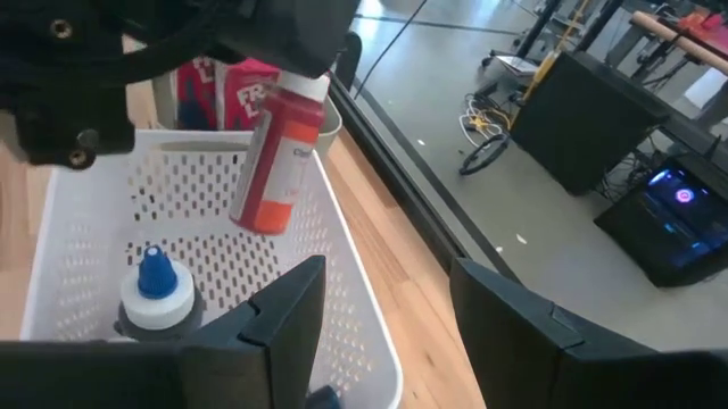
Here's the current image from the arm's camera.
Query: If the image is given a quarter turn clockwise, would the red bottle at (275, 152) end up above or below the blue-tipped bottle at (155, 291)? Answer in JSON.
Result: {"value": "below"}
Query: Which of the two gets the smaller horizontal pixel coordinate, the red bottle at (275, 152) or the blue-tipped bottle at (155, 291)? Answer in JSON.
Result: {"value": "the blue-tipped bottle"}
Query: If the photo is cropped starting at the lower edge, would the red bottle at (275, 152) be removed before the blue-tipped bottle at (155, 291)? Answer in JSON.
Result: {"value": "no"}
